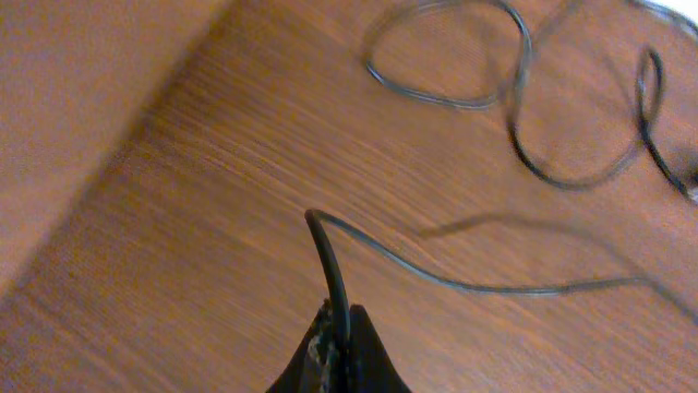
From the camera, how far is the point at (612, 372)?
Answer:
Around 197mm.
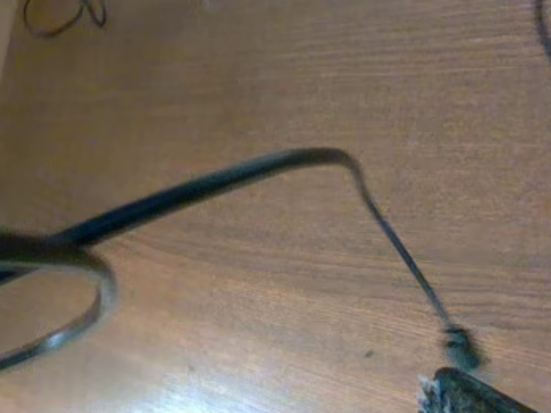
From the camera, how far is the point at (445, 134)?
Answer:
Around 383mm.
